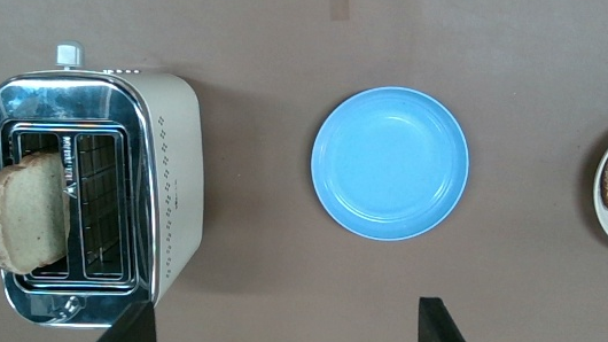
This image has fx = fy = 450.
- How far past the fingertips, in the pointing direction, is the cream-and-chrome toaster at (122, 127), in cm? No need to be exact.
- Roughly 24 cm.
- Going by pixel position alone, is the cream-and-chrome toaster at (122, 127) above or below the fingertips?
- Above.
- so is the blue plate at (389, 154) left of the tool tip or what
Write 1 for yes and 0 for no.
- 0
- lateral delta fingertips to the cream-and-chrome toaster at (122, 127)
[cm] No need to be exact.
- 16 cm left.
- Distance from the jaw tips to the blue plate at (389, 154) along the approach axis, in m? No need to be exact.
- Roughly 0.41 m.
